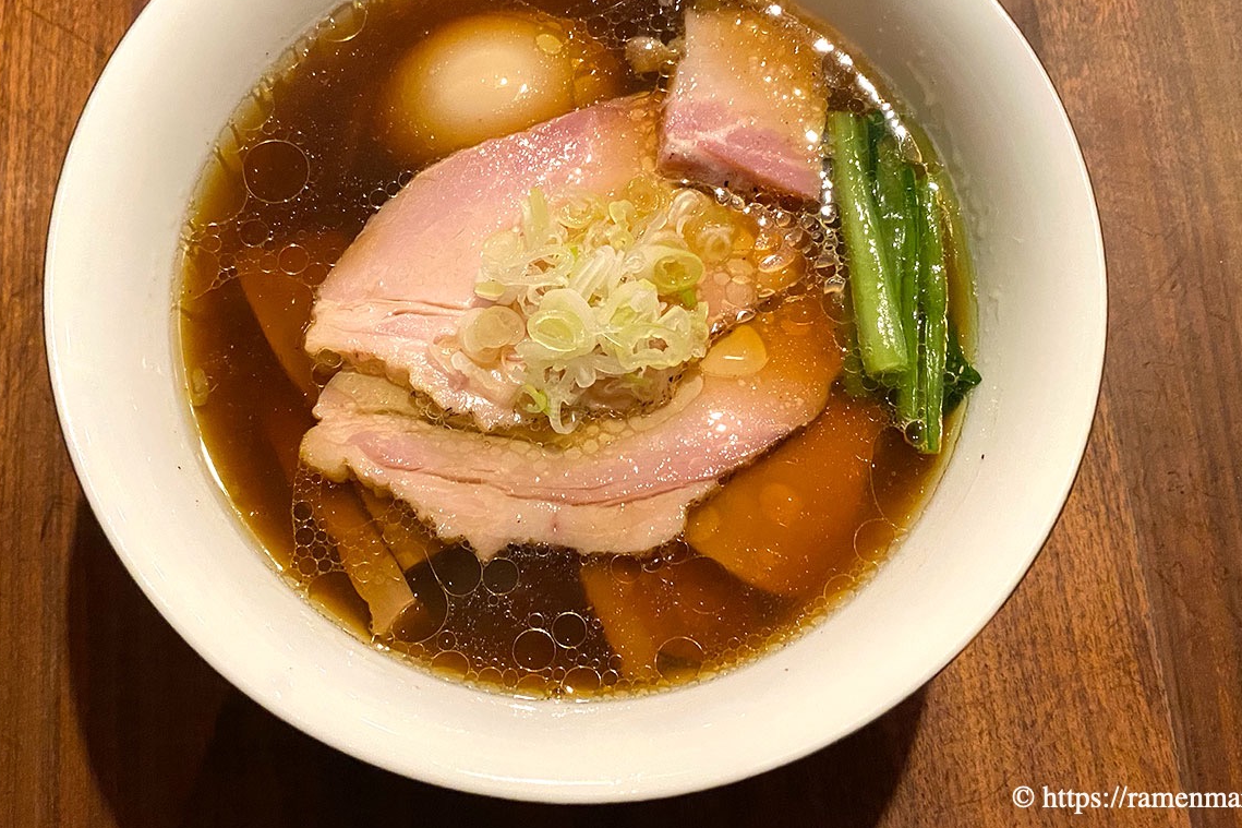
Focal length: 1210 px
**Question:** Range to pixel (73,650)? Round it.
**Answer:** 10 in

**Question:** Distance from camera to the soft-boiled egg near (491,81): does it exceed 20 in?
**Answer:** no

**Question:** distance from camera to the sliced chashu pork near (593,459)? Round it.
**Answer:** 10 in

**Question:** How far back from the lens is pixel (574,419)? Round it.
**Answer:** 10 in

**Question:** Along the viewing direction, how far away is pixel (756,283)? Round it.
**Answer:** 10 in

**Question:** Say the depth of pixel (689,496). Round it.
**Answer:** 10 in

